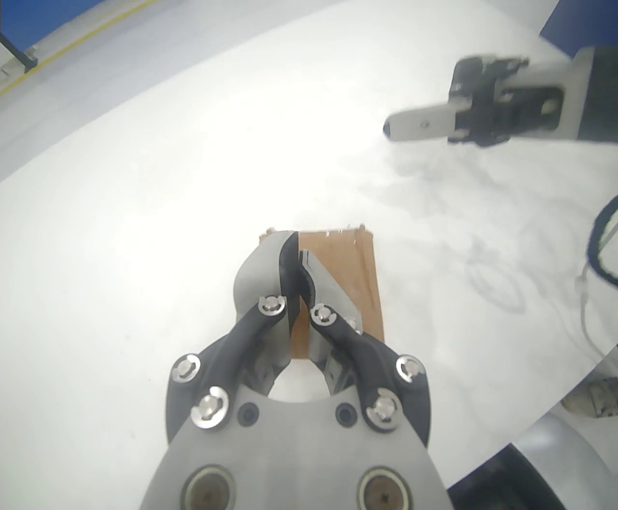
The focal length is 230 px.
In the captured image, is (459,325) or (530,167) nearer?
(459,325)

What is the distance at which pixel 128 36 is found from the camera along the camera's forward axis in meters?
1.622

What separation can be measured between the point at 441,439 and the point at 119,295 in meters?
0.335

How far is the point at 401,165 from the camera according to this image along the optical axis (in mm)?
258

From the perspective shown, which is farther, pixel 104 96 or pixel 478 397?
pixel 104 96

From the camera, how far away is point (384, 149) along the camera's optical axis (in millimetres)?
267

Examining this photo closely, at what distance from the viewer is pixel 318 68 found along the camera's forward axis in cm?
32.3

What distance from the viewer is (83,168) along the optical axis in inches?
12.37

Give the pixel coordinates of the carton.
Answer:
(355, 276)

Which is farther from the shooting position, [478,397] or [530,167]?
[530,167]

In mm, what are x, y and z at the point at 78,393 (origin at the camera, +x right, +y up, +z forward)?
(-225, -141, 216)

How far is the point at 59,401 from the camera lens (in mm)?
215

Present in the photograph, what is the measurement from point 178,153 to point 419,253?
318 mm

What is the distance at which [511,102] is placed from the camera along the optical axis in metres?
0.127

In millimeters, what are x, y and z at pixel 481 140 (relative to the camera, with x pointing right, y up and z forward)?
(123, 78, 150)

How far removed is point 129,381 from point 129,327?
52 millimetres

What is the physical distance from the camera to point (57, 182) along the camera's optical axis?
1.024 feet

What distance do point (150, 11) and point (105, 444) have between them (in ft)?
9.459
